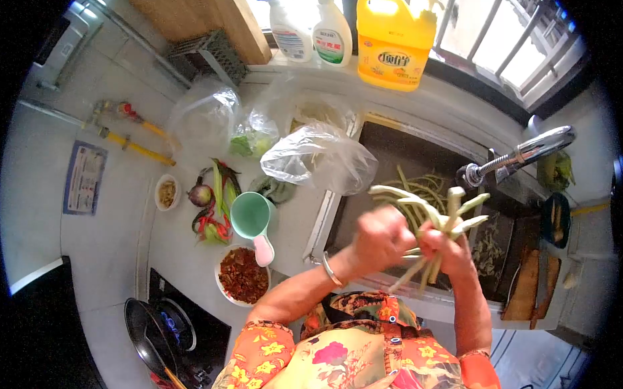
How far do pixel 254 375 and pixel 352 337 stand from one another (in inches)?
5.30

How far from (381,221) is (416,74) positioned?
0.33 meters

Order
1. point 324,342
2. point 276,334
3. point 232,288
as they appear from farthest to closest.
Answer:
1. point 232,288
2. point 276,334
3. point 324,342

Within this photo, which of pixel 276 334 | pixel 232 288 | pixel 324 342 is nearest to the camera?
pixel 324 342

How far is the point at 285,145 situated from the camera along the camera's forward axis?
32.8 cm

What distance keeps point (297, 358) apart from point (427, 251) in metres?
0.22

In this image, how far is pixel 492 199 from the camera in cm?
53.1

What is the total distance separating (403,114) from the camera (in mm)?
490

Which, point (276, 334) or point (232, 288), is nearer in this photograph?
point (276, 334)

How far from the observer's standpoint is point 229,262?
1.657ft

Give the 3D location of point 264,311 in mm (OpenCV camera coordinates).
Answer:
(-75, 182, 279)

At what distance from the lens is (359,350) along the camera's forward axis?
0.646 ft

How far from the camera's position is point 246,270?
0.49m

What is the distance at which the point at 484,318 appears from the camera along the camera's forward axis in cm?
19.8

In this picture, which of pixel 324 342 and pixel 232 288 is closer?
pixel 324 342

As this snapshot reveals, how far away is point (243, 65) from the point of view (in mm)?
498

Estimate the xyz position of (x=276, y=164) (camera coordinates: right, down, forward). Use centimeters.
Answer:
(-6.7, -5.8, 39.0)

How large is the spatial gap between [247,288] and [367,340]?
365mm

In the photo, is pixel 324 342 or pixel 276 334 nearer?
pixel 324 342

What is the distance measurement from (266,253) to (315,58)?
50.3cm

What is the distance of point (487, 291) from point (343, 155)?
27.95 inches

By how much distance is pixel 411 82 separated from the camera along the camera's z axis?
1.186 ft

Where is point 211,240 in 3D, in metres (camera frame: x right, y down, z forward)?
(-0.290, 0.130, 0.533)
